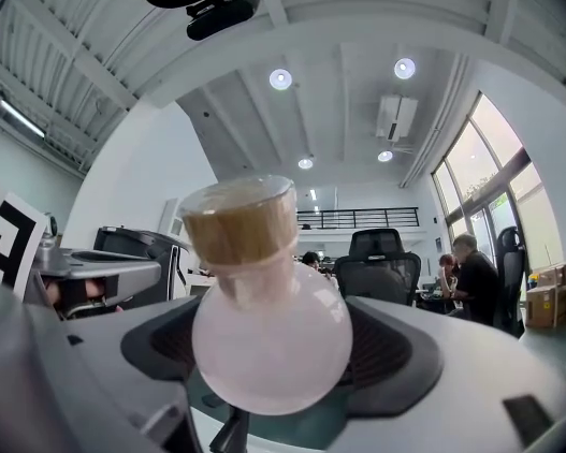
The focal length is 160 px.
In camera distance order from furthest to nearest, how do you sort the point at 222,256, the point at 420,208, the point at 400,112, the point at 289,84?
the point at 420,208 > the point at 400,112 > the point at 289,84 > the point at 222,256

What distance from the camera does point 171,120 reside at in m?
2.09

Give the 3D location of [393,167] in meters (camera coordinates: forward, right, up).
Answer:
(5.654, 4.489, 2.305)

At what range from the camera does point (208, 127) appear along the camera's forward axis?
4884 mm

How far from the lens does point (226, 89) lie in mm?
3841

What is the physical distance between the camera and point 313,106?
4.38 metres

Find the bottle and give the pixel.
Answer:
(271, 342)

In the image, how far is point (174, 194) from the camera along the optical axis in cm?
237.1

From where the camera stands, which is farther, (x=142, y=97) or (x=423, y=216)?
(x=423, y=216)

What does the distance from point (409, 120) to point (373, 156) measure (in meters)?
2.20

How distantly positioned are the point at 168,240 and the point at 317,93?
5.34 m

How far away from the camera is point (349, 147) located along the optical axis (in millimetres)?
5589

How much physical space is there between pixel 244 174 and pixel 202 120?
2959 mm

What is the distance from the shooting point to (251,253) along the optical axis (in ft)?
0.16

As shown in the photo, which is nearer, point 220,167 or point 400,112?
point 400,112

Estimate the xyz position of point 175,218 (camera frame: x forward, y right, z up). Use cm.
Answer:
(221.3, -166.3, 11.3)

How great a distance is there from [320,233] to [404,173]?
13.896ft

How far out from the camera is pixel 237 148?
589.4cm
